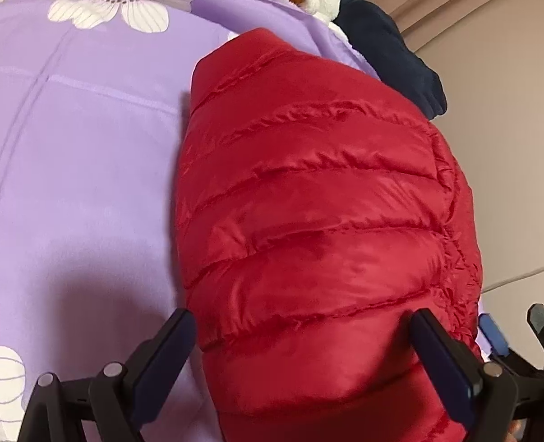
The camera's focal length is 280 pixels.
1. Say how far point [320, 350] is from point [205, 191]. Answer in centimeters. Number only.
10.4
2. distance camera point [320, 350]
Answer in centimeters. Number only.
9.8
3. Relative to the camera, is point [205, 191] farther off than point [473, 24]? Yes or no?
No
4. From the camera's point of view, is point [228, 349] or point [463, 30] farther away?
point [463, 30]
5. I need the actual distance from point [340, 287] to point [463, 30], not the on-screen one. Answer in centimeters. Number only.
158.7
